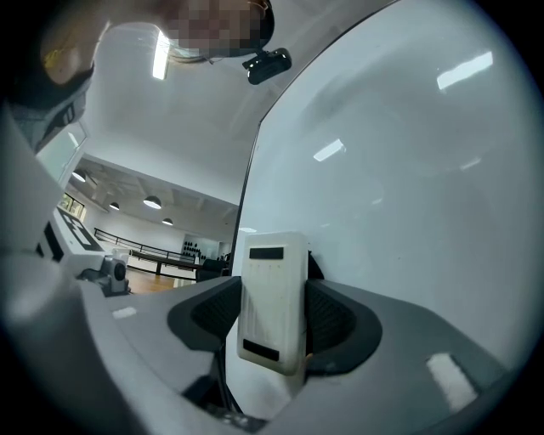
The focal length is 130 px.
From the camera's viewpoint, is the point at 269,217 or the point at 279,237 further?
the point at 269,217

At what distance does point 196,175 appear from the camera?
2.178 meters

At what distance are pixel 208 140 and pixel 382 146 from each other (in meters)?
2.927

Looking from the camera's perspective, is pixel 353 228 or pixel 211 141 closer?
pixel 353 228

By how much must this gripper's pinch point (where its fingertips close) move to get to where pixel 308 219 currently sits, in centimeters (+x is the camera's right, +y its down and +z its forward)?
(5.9, -4.5, 6.8)

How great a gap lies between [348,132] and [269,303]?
21.9 cm

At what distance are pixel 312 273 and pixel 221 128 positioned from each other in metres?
3.048

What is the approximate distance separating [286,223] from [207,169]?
8.629ft

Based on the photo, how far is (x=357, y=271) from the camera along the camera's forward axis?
0.103m

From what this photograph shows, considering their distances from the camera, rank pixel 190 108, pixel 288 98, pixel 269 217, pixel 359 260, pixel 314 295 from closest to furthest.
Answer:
pixel 314 295
pixel 359 260
pixel 269 217
pixel 288 98
pixel 190 108

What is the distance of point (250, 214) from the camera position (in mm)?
344

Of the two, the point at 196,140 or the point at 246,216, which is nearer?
the point at 246,216

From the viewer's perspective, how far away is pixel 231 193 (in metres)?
2.589

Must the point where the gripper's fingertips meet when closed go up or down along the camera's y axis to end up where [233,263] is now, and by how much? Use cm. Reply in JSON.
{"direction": "down", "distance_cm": 9.2}

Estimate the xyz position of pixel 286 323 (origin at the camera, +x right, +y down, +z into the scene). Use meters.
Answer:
(0.010, 0.077, 0.074)

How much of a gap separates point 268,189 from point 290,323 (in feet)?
0.869

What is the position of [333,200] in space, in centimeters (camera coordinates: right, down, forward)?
(7.5, -1.6, 14.7)

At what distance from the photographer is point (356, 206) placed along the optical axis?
4.76 inches

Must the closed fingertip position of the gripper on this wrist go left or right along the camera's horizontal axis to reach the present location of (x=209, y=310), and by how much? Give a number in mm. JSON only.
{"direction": "left", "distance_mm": 28}

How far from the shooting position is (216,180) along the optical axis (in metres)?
2.406

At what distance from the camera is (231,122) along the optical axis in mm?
2247

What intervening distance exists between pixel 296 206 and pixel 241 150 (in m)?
2.909

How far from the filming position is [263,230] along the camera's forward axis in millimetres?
260

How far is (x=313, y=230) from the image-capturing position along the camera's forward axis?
0.163 meters

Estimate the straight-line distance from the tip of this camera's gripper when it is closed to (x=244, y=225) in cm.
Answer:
25.9

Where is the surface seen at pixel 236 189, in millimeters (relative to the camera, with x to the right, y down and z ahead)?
(-761, -525, 2674)

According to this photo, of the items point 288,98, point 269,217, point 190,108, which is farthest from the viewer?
point 190,108
